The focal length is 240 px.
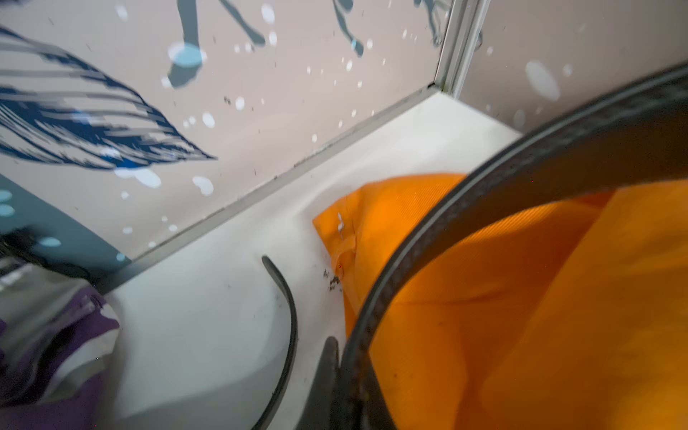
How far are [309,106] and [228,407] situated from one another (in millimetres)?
320

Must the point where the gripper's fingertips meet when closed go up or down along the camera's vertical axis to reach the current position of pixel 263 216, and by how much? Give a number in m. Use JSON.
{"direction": "up", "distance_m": 0.043}

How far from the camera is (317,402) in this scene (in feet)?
0.209

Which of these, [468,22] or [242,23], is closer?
[242,23]

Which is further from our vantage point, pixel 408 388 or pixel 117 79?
pixel 117 79

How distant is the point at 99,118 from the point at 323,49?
23.7 centimetres

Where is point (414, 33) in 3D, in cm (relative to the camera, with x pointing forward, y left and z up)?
(37.1, -11.0, 25.5)

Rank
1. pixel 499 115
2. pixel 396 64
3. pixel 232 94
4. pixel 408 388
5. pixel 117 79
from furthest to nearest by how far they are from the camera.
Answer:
1. pixel 499 115
2. pixel 396 64
3. pixel 232 94
4. pixel 117 79
5. pixel 408 388

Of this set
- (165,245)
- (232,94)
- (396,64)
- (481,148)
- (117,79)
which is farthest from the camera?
(396,64)

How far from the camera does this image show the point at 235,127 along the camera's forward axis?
28.8cm

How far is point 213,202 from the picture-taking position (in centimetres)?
32.1

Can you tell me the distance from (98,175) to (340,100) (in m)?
0.293

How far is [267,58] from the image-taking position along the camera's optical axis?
26.8 centimetres

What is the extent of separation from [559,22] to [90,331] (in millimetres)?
605

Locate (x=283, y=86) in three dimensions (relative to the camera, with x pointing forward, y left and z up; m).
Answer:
(0.296, 0.072, 0.142)

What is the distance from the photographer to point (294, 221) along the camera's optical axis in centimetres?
29.2

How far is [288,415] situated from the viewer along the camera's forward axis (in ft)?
0.620

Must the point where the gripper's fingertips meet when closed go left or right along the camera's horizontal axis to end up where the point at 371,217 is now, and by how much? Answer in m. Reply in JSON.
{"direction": "right", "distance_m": 0.022}

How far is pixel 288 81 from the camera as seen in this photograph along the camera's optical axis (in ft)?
0.972

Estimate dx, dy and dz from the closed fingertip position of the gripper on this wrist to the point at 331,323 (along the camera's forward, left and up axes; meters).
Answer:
(0.130, 0.010, -0.048)

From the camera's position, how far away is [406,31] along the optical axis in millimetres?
362

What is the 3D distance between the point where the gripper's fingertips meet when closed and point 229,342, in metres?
0.173

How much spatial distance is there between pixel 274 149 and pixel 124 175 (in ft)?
0.538

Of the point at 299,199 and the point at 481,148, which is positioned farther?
the point at 481,148

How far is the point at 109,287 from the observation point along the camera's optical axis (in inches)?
10.43

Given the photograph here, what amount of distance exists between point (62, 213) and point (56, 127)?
0.082 m

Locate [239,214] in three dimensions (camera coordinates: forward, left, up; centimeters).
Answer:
(30.2, 12.9, -0.5)
